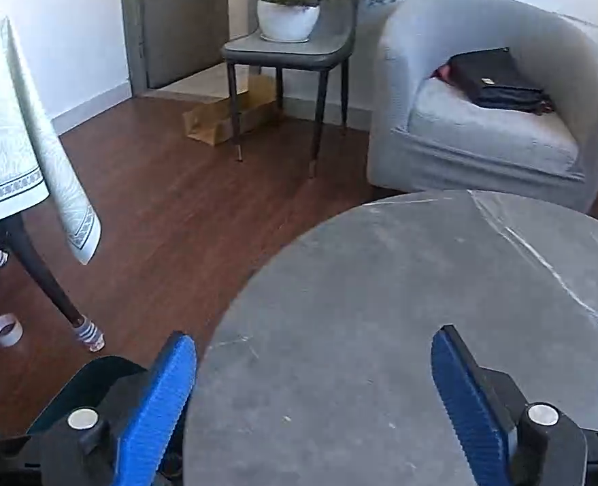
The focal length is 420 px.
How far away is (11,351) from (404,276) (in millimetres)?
973

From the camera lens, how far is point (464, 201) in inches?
15.73

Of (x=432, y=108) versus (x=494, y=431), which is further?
(x=432, y=108)

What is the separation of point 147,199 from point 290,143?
63.3 centimetres

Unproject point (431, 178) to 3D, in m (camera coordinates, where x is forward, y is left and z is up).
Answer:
(1.108, -0.367, 0.176)

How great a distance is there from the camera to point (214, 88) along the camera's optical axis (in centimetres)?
225.9

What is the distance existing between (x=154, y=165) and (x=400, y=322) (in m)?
1.45

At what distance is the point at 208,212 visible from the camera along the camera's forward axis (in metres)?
1.29

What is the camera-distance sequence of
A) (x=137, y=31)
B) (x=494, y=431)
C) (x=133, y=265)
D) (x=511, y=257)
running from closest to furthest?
(x=494, y=431), (x=511, y=257), (x=133, y=265), (x=137, y=31)

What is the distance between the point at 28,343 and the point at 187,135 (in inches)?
45.35

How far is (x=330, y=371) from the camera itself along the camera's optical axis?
0.25 m

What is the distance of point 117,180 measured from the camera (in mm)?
1451

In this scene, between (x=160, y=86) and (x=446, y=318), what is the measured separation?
8.157ft

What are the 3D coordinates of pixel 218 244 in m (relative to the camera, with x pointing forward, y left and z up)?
(1.162, 0.226, -0.006)

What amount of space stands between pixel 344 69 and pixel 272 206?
662mm

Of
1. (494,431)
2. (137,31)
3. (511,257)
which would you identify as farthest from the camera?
(137,31)

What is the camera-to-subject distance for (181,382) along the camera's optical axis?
0.330ft

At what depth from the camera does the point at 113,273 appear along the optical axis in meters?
1.06

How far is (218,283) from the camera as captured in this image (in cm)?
104.5

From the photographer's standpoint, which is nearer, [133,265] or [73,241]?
[73,241]

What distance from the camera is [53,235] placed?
118.2 cm

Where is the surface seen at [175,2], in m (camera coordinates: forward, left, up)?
(2.162, 0.763, 1.451)

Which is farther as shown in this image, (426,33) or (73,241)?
(426,33)
